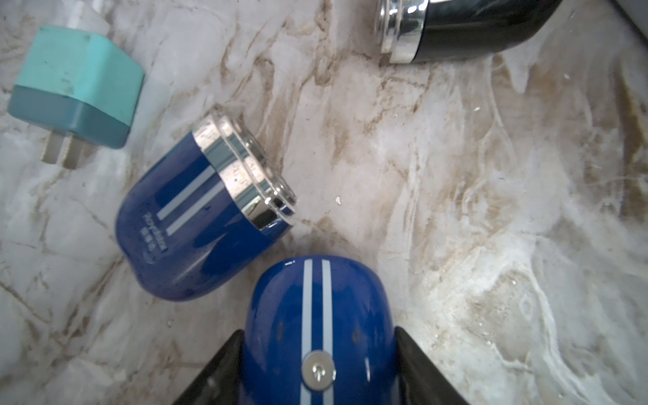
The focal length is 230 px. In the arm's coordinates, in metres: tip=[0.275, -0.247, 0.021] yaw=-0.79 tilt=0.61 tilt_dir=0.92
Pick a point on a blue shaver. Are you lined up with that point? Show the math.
Blue shaver: at (208, 210)
Going straight down, the gripper lands at: (320, 339)
Offset right in the picture ≈ -0.038 m
Offset up in the picture ≈ 0.049 m
Picture right, in the arm's axes = (cos(yaw), sin(yaw)) = (cos(-0.79), sin(-0.79)) = (0.704, -0.710)
Picture up, in the arm's axes = (-sin(yaw), cos(yaw)) = (0.710, 0.704)
Move = offset right × picture right + offset up × picture up = -0.038 × (0.704, -0.710) + 0.049 × (0.710, 0.704) = (0.008, 0.061) m
Target = tip + move = (0.275, -0.247) + (0.008, 0.061) = (0.283, -0.186) m
Distance to move = √(0.008² + 0.061²) = 0.062 m
Lined up (within 0.02 m)? 0.062 ≥ 0.02, so no
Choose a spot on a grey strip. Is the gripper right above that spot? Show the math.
Grey strip: at (208, 172)
Going straight down, the gripper lands at: (320, 339)
Offset right in the picture ≈ -0.038 m
Offset up in the picture ≈ 0.062 m
Picture right, in the arm's axes = (cos(yaw), sin(yaw)) = (cos(-0.79), sin(-0.79)) = (0.704, -0.710)
Picture up, in the arm's axes = (-sin(yaw), cos(yaw)) = (0.710, 0.704)
Move = offset right × picture right + offset up × picture up = -0.038 × (0.704, -0.710) + 0.062 × (0.710, 0.704) = (0.017, 0.071) m
Target = tip + move = (0.275, -0.247) + (0.017, 0.071) = (0.292, -0.176) m
Distance to move = √(0.017² + 0.071²) = 0.073 m
Lined up (within 0.02 m)? 0.073 ≥ 0.02, so no
